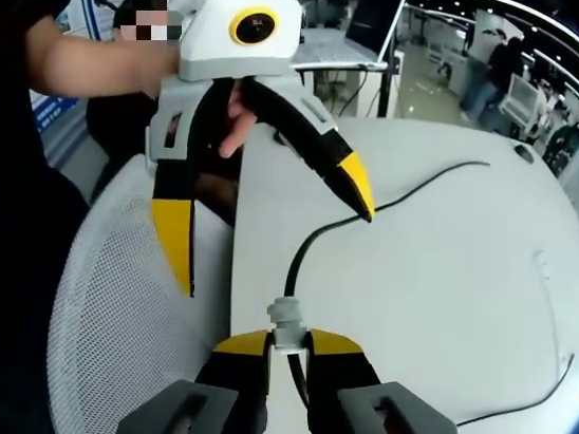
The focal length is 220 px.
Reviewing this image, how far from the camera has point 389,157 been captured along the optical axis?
0.41 m

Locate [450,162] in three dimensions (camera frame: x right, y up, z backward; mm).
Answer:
(367, 127, -402)

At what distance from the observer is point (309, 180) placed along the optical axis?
1.241ft

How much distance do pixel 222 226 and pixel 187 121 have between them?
24.8cm

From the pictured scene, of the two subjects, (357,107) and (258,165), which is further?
(357,107)

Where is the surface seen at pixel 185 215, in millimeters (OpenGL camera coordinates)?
(-53, 1, -106)

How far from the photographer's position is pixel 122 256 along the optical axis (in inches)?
7.65

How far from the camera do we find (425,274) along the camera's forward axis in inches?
10.20

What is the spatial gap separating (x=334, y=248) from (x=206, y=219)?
19.0 centimetres

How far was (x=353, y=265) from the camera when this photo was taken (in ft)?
0.91

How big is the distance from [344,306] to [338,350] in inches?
6.94

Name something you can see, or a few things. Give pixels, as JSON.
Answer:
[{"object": "cable gland", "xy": [286, 321]}]

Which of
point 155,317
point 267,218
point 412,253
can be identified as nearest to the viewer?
point 155,317

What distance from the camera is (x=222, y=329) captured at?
0.845 feet

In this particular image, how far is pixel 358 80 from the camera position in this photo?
1608mm

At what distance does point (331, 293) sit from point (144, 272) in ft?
0.74

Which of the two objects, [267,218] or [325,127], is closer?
[325,127]

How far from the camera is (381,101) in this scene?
612 millimetres
